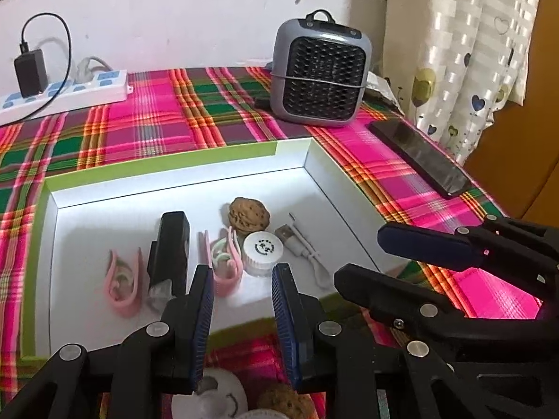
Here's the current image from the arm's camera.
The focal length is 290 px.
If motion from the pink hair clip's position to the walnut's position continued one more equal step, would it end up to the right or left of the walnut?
Right

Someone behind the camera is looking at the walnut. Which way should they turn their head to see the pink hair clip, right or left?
Left

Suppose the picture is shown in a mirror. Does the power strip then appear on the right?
Yes

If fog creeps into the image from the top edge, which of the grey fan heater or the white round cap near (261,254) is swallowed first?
The grey fan heater

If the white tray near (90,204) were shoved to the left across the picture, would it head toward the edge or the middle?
The edge

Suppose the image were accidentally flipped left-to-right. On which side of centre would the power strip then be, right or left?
Right

